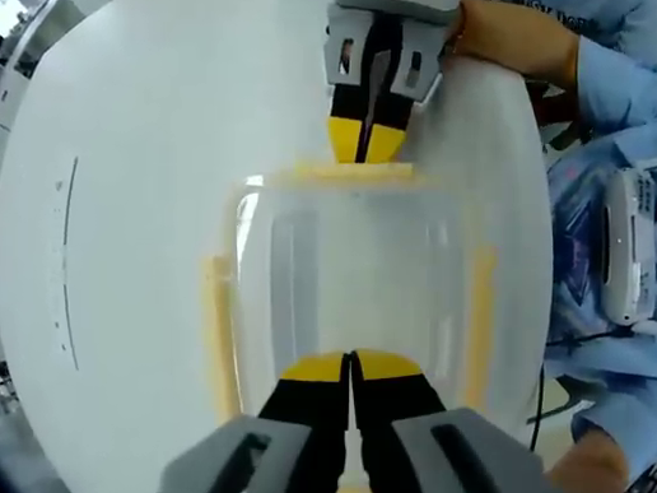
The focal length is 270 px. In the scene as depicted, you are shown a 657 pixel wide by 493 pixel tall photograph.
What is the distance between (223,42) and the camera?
8.69 inches

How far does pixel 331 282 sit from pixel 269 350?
0.254 ft

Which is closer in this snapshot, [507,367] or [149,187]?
[507,367]

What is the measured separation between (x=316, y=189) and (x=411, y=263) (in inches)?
3.70

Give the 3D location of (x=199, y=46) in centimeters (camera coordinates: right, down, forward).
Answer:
(-15.8, -22.8, 22.3)

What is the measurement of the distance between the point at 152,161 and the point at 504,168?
341mm

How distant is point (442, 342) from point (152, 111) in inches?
14.45

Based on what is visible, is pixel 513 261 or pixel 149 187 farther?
pixel 149 187

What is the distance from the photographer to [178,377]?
20.9 centimetres

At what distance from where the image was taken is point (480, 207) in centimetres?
19.8

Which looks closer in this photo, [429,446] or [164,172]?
[429,446]

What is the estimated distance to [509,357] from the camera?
0.191 meters

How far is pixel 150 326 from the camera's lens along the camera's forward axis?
21.2 centimetres

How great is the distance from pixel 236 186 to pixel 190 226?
55mm

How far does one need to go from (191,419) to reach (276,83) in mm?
342

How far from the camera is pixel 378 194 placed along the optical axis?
20.4 cm

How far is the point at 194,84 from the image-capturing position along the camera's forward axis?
220 millimetres

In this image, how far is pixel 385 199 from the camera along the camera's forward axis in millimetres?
203

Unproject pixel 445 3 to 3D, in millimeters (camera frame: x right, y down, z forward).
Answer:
(67, -142, 97)

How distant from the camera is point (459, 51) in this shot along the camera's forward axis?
0.660 ft

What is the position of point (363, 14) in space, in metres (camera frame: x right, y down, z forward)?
(0.020, -0.147, 0.123)
